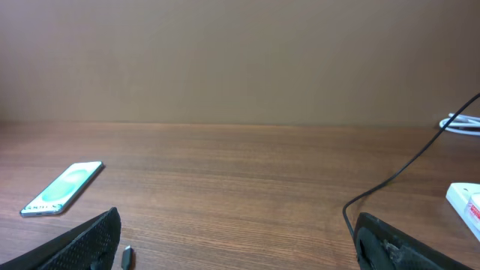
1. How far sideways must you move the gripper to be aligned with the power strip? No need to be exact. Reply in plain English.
Something like 0.29 m to the right.
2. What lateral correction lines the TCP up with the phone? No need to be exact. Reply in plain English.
Probably 0.31 m to the left.
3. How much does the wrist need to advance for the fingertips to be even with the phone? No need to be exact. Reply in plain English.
0.24 m ahead.
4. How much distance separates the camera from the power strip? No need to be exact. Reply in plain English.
Depth: 0.31 m.
